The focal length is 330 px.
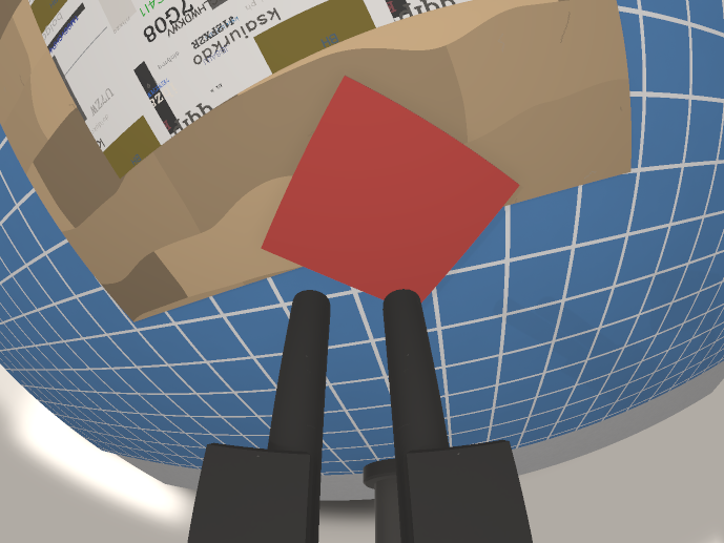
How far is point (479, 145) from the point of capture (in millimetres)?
137

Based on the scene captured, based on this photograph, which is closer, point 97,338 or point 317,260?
point 317,260

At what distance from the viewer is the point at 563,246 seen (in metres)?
0.173

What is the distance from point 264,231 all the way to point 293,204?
2.5 cm

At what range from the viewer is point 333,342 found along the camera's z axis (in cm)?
22.2

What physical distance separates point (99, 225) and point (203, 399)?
0.199 m

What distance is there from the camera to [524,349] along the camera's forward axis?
231 mm

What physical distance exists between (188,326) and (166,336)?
0.031m

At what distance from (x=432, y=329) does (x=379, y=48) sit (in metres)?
0.169

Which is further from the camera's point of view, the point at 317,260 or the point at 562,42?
the point at 317,260

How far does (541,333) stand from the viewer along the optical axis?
8.68 inches

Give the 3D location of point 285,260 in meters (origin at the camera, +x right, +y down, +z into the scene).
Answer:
(-0.042, -0.006, 0.178)

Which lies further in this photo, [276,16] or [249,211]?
[249,211]

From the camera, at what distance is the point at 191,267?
18.0 cm

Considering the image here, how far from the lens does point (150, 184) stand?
146mm

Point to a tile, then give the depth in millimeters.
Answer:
(384, 197), 152 millimeters

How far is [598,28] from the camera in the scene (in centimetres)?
9.5

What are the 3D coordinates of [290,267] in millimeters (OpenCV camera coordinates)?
(-40, -2, 180)
